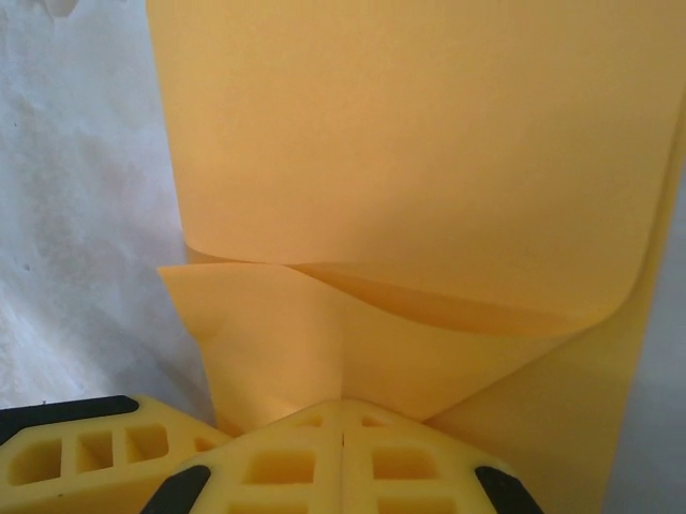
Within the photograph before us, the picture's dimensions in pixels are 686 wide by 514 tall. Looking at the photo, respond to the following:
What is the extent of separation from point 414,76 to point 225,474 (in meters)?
0.065

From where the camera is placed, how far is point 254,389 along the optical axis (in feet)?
0.354

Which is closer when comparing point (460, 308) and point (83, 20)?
point (460, 308)

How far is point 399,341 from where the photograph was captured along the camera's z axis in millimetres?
78

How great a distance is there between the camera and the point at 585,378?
61 millimetres

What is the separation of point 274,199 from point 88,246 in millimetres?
87

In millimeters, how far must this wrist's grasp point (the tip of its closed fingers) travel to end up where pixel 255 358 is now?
27

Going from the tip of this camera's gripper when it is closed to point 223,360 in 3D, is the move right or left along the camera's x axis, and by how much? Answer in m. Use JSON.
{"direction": "left", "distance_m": 0.032}

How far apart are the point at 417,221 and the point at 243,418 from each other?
0.256 ft

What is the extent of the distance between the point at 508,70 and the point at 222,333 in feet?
0.284

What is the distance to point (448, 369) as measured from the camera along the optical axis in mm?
73

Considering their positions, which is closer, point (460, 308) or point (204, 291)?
point (460, 308)

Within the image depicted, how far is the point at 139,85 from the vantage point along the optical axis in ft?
0.321

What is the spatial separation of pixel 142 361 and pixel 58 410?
31mm

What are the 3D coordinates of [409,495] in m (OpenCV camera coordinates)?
(0.009, 0.032, 0.057)

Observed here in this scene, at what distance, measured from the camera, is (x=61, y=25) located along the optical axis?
0.355ft

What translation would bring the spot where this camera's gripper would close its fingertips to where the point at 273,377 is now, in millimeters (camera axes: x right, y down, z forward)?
(-18, -7, 9)

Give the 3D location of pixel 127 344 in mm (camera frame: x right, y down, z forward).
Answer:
(-73, 28, 142)

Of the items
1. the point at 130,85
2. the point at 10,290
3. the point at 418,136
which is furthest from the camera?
the point at 10,290

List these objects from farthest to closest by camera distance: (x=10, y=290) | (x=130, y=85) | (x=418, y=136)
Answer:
(x=10, y=290) → (x=130, y=85) → (x=418, y=136)

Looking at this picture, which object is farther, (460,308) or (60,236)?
(60,236)

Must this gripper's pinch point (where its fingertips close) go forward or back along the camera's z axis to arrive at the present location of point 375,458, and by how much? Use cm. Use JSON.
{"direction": "back", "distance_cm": 2.4}

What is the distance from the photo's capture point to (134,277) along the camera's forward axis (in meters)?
0.126

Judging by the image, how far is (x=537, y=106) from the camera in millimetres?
54

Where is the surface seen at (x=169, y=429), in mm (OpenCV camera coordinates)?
(-45, 44, 109)

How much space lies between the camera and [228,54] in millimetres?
80

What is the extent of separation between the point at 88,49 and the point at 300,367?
0.312 feet
